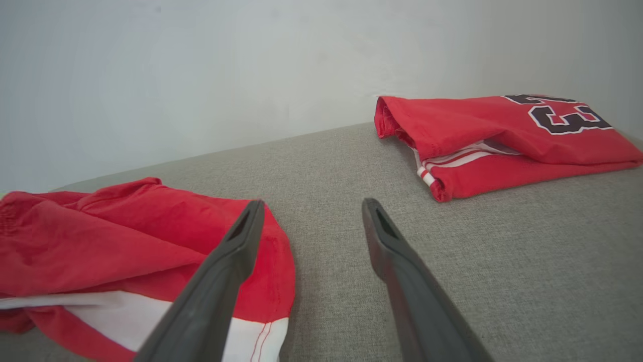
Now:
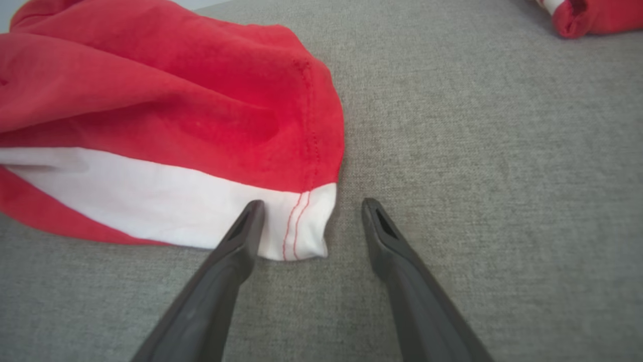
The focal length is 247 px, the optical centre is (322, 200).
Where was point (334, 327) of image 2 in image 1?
out of view
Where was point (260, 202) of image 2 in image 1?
[241, 332]
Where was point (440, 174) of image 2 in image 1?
[354, 308]
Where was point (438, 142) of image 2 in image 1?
[355, 284]
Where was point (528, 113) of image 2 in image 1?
hidden
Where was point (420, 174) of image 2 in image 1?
[343, 309]
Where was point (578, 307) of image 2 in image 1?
out of view
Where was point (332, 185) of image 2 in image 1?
[286, 318]
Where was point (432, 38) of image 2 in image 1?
[359, 203]
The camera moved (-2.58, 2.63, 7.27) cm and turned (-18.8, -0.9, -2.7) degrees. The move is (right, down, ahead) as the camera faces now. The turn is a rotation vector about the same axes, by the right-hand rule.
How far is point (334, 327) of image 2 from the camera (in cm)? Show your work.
Match in image 1: out of view, so can't triangulate
Estimated depth ≈ 8.2 cm
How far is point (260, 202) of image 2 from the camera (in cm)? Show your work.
Match in image 1: (241, 332)
Lens distortion: small
Corrected for the turn = (241, 332) rotated by (18.8, 0.9, 2.7) degrees = (250, 237)
Parallax in y = 237 − 202 = 35 px
Pixels from centre = 237 − 200 = 37 px
Depth = (focal length × move down − pixels from centre × move ahead) / parallax = (247 × 2.63 − 37 × 7.27) / 35 = (649.61 − 268.99) / 35 = 380.62 / 35 = 10.9 cm
